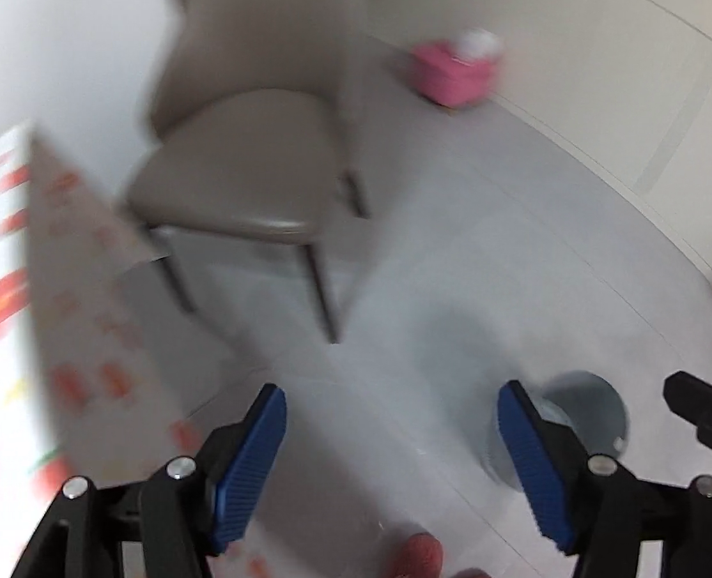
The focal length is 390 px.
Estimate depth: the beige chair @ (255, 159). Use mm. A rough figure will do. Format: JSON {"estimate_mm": 701}
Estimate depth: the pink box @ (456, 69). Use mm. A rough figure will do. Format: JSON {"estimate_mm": 1288}
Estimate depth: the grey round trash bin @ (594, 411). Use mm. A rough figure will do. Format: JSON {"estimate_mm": 699}
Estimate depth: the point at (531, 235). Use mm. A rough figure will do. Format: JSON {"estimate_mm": 1136}
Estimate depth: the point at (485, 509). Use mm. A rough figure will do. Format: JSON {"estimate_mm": 759}
